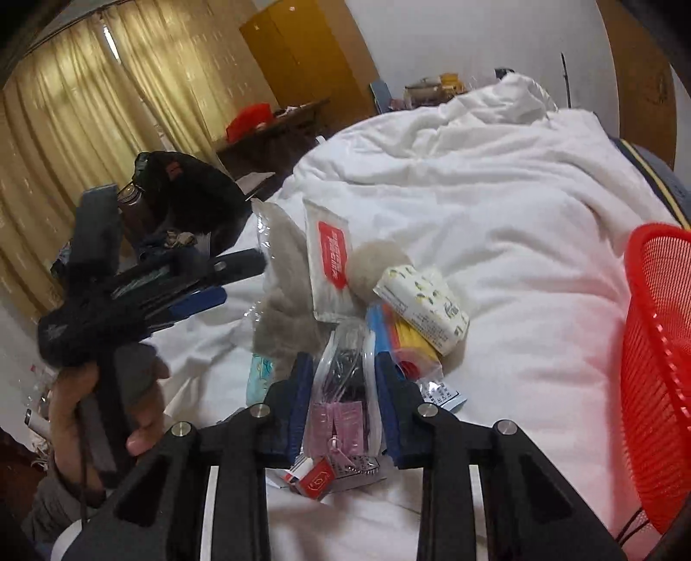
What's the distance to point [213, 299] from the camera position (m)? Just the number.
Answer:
0.235
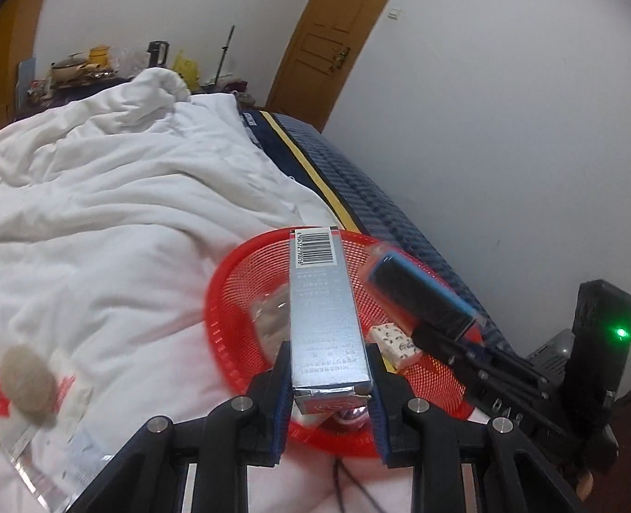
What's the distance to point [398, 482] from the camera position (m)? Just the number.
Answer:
0.215
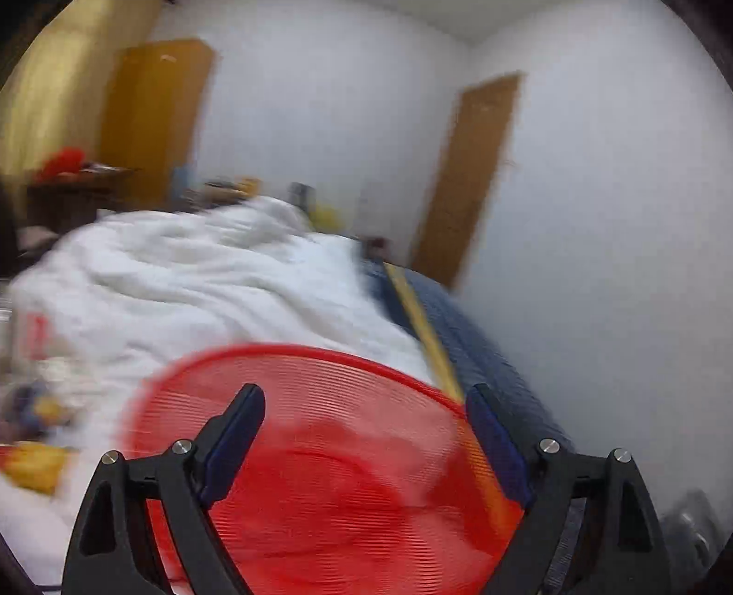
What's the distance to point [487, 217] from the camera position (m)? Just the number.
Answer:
1.702
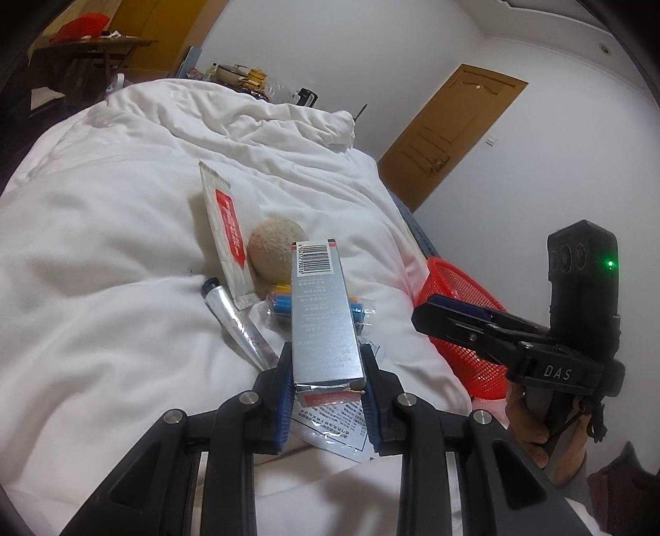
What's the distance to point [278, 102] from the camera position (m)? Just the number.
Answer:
1.634
